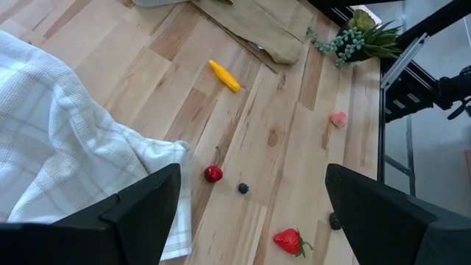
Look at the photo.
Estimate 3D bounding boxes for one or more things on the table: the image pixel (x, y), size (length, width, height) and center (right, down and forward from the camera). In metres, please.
1. red cherry: [213, 174]; [0.021, 0.019, 0.021]; [-0.032, 0.056, 0.318] m
2. red strawberry: [290, 240]; [0.054, 0.029, 0.022]; [0.081, 0.158, 0.336] m

